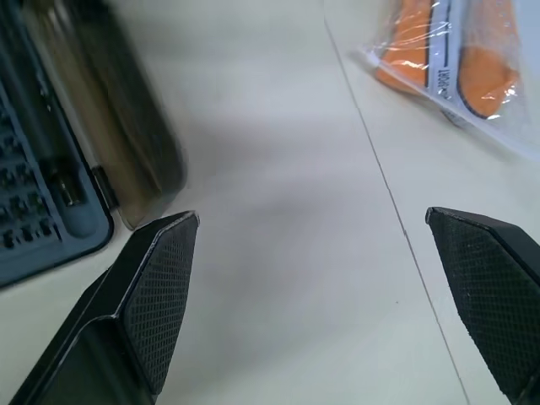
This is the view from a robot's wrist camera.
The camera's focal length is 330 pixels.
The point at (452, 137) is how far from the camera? ~0.383 meters
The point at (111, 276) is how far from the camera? ~0.064 meters
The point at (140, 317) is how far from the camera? ~0.063 meters
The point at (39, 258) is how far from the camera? ~0.172 meters
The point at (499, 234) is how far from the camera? ~0.072 meters
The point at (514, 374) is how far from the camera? ~0.066 meters
